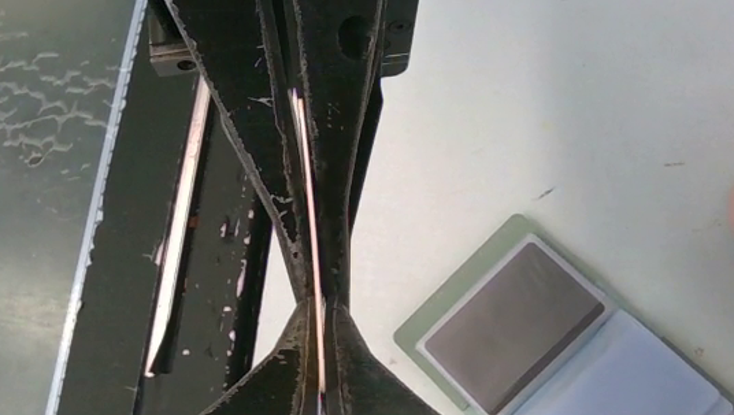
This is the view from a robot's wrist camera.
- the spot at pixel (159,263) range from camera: 38.9 cm.
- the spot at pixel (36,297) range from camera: 40.1 cm.
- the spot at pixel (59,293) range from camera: 39.8 cm.
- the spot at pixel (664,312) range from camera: 32.2 cm.
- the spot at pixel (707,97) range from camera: 35.5 cm.
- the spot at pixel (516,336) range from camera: 32.3 cm.
